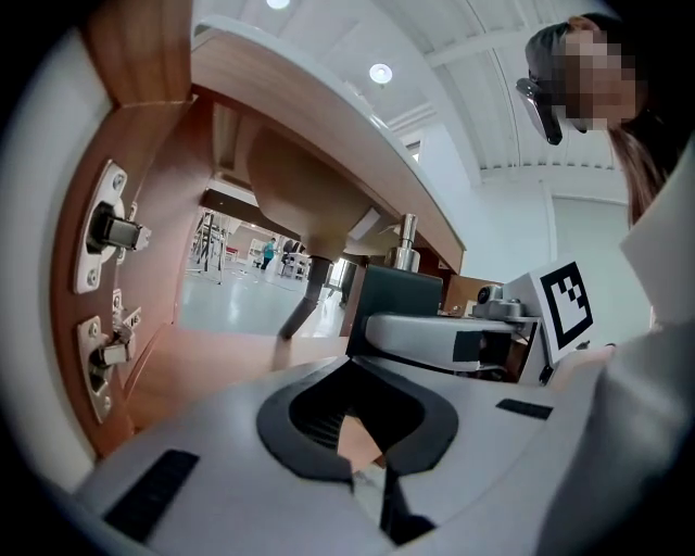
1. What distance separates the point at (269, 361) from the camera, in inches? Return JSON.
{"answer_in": 9.3}
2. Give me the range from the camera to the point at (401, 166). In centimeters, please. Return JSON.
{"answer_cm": 17.0}
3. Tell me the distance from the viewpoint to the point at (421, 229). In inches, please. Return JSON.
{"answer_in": 8.5}
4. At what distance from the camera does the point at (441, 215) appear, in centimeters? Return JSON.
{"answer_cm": 25.8}
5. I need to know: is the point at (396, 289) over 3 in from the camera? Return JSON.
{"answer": true}
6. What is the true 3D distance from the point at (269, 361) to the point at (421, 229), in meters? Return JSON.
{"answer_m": 0.310}
